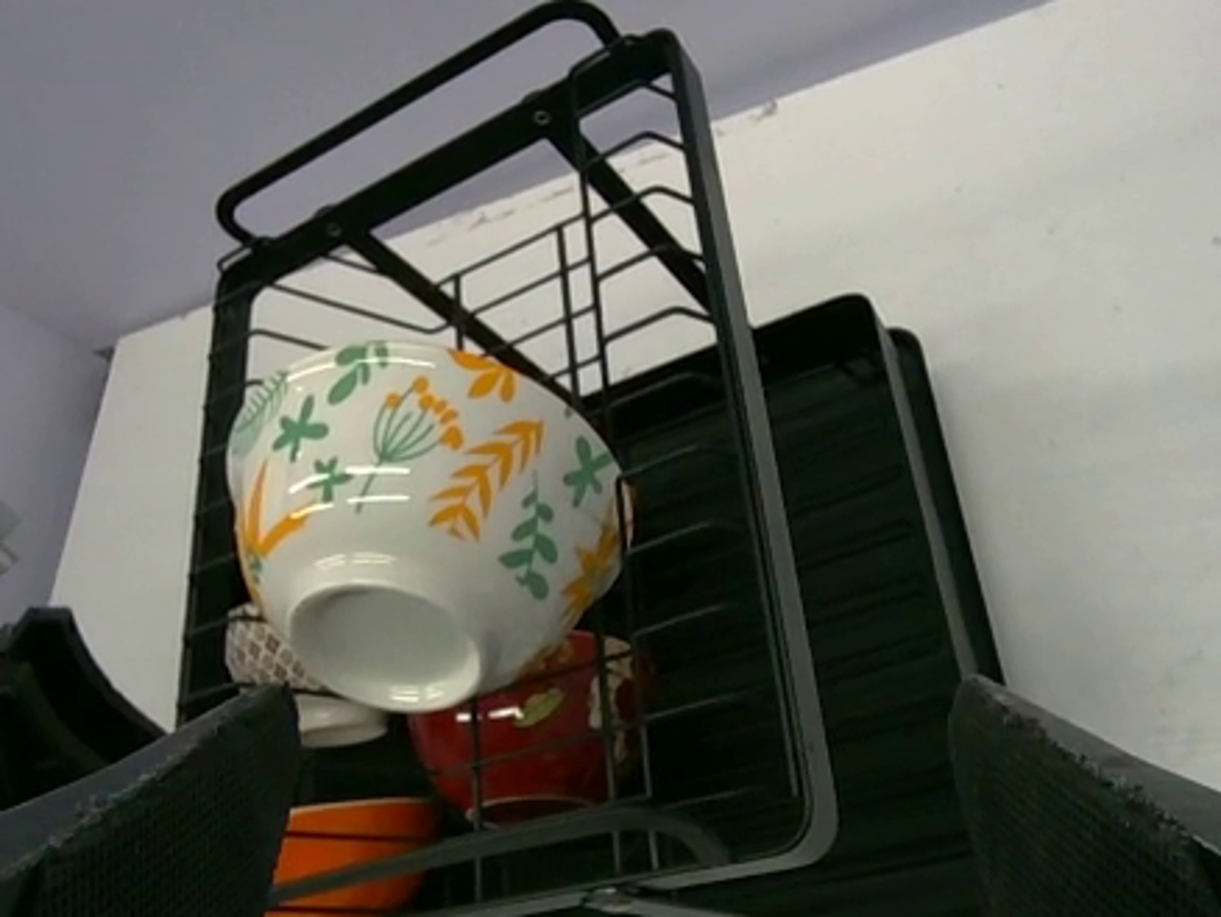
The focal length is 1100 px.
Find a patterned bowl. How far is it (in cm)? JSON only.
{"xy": [425, 494], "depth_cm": 26.6}
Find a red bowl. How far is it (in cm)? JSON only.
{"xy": [517, 753], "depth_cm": 45.7}
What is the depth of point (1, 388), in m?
0.963
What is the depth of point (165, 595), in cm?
83.9
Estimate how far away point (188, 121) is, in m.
0.772
